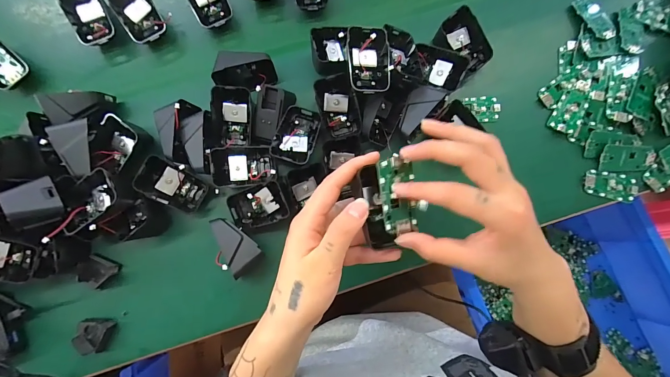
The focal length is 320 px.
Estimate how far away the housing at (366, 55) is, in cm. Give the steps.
Opposite edges: (367, 28), (371, 92)
Actual size ≈ 6.9 cm
Size in the image = √((371 − 367)² + (92 − 28)²) = 64 px
Distance from the camera = focal length × actual size ÷ size in the image = 320 × 6.9 ÷ 64 = 34.5 cm
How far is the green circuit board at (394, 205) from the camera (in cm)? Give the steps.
Opposite edges: (393, 153), (406, 232)
Actual size ≈ 6.5 cm
Size in the image = √((406 − 393)² + (232 − 153)²) = 80 px
Distance from the camera = focal length × actual size ÷ size in the image = 320 × 6.5 ÷ 80 = 26.0 cm
